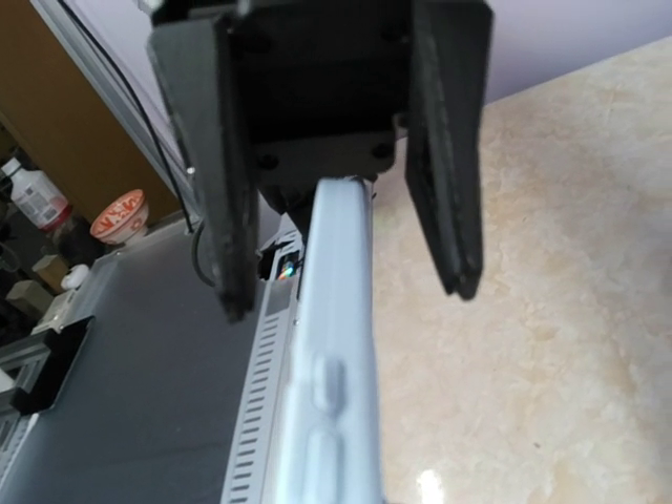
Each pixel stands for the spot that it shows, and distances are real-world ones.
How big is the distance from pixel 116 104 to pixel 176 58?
67.4 centimetres

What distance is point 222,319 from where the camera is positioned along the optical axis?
592mm

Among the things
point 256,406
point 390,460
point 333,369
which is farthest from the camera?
point 256,406

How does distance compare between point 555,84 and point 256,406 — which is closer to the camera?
point 256,406

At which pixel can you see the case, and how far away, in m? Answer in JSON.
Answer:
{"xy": [331, 399], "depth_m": 0.065}

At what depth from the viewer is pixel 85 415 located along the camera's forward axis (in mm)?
579

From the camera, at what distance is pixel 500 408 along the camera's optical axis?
35.4 cm

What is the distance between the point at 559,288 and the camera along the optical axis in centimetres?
40.5

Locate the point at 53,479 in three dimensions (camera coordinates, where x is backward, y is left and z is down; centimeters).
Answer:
(-52.0, 30.4, 24.8)

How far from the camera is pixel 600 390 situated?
0.33 meters

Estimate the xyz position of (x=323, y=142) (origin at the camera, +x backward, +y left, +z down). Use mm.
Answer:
(-175, 2, -36)

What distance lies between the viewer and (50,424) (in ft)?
1.97

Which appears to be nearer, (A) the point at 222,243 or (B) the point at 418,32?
(A) the point at 222,243

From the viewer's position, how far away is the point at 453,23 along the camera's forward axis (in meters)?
0.13

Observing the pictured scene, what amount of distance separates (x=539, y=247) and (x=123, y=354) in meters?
0.50

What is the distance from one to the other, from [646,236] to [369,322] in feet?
1.31

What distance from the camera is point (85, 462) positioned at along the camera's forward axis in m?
0.52

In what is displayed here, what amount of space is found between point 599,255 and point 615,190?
3.25 inches
